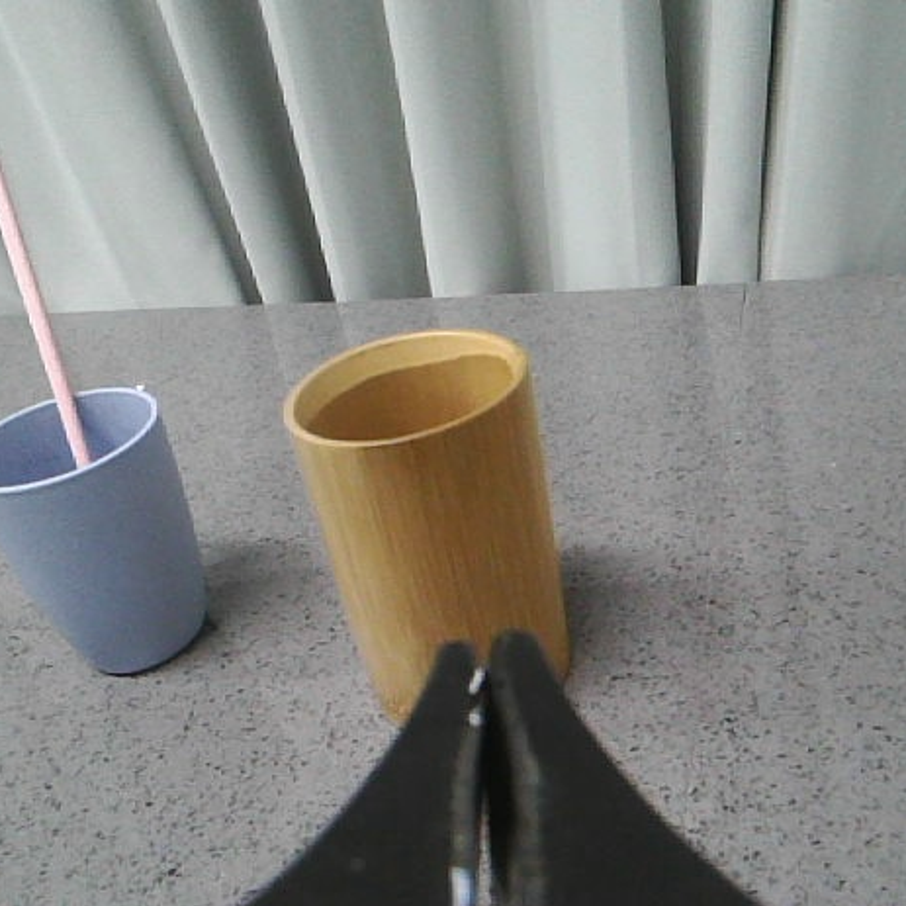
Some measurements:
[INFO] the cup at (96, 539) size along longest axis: 118 mm
